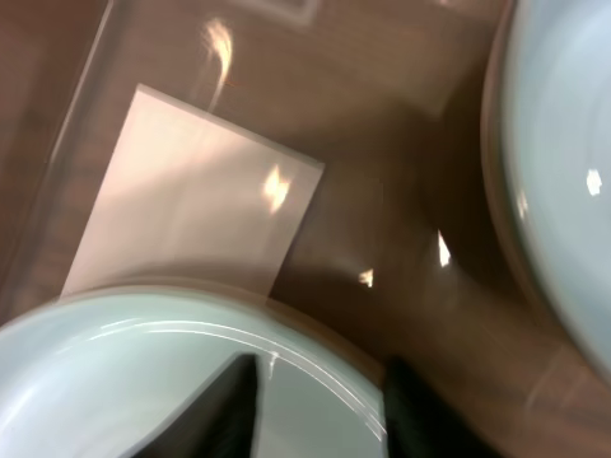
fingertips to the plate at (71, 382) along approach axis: 3.3 cm
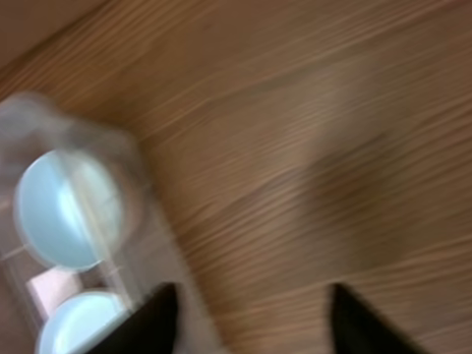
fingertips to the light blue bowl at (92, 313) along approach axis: 21.7 cm
